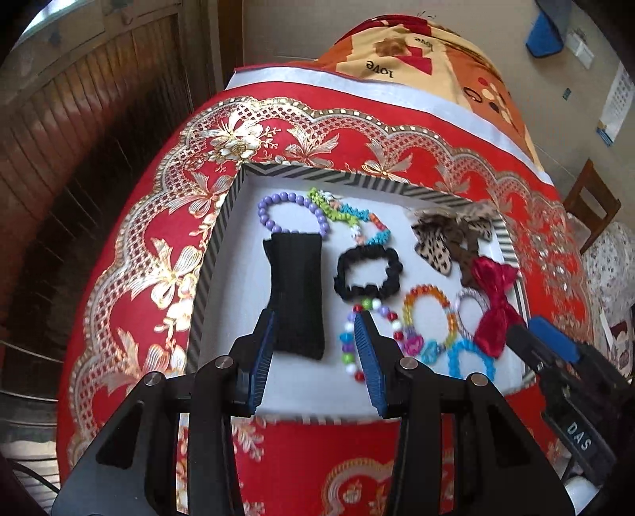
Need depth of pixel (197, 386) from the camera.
0.064 meters
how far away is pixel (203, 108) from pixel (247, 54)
0.414 meters
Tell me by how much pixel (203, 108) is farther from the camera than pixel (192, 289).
0.109 meters
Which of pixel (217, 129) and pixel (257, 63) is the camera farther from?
pixel (257, 63)
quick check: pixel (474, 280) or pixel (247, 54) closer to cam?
pixel (474, 280)
